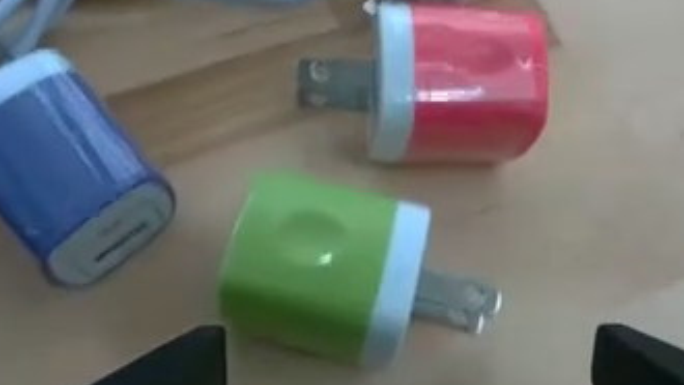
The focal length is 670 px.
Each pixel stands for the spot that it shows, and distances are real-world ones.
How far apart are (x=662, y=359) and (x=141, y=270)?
0.105m

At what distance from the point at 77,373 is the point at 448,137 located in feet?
0.297

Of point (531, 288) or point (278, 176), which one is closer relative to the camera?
point (278, 176)

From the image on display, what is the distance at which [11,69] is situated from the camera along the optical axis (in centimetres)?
12.8

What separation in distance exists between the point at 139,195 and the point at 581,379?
0.328 feet

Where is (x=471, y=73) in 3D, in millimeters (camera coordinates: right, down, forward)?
(26, -23, 134)

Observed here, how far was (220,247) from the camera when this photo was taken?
0.488ft

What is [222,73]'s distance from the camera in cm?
16.4

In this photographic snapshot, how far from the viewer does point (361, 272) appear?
0.117 metres

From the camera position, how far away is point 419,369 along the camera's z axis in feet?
0.464

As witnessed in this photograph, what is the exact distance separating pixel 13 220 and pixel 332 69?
0.073 meters

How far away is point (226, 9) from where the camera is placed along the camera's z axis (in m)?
0.171

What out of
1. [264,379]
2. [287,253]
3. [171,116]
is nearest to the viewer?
[287,253]

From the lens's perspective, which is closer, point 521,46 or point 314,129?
point 521,46

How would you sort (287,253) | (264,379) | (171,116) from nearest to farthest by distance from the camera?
(287,253) < (264,379) < (171,116)

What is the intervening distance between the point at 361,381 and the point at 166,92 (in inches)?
3.21

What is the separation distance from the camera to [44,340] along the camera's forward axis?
0.458 ft

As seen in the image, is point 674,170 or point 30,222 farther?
point 674,170

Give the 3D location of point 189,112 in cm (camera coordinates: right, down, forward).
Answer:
(-3.6, -1.9, 16.0)

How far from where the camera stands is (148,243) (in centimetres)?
14.8

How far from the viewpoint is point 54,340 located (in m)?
0.140

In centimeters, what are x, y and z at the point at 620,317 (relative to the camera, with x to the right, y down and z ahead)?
(6.3, 2.8, 14.8)

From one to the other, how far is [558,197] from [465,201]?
0.023m
